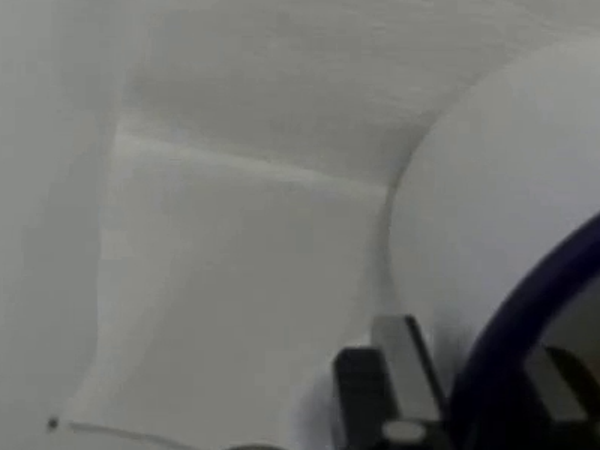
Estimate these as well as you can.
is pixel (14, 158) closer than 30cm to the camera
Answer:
Yes.
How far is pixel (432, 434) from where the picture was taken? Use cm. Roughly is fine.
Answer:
13cm.
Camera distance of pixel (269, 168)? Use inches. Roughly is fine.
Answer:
8in.
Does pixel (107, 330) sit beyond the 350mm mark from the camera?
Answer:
No.
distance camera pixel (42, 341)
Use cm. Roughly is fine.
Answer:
23cm.
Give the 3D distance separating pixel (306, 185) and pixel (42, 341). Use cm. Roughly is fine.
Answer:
7cm.
